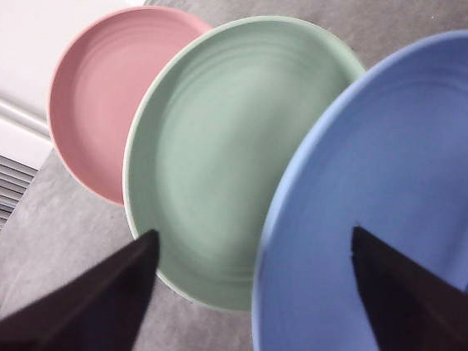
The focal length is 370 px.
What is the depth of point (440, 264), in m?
0.199
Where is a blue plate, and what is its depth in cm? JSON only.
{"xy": [406, 160], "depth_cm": 16.7}
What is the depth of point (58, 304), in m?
0.079
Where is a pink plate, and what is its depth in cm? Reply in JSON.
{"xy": [107, 69], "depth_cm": 35.5}
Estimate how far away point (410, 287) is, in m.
0.084
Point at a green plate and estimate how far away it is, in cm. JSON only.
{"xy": [224, 117], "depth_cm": 24.2}
